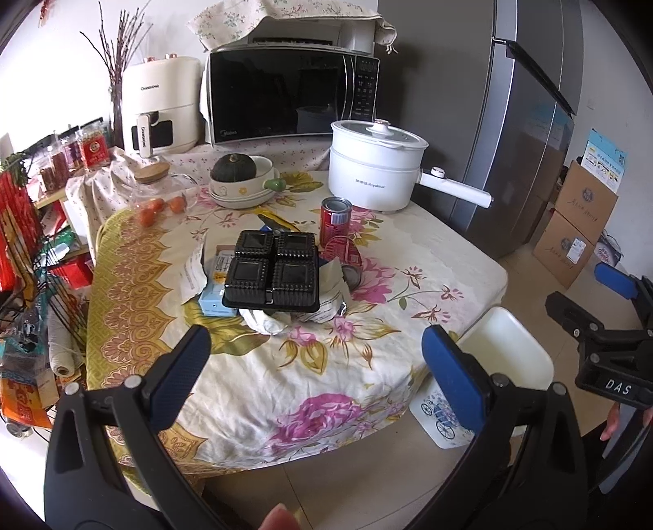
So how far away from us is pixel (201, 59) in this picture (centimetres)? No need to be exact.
47 centimetres
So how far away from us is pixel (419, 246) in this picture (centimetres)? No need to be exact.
48 centimetres
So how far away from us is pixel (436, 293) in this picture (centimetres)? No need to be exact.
38 centimetres
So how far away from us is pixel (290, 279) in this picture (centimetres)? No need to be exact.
27 centimetres
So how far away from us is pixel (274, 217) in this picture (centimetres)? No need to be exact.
41 centimetres
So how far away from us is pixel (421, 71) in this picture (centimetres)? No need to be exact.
57 centimetres
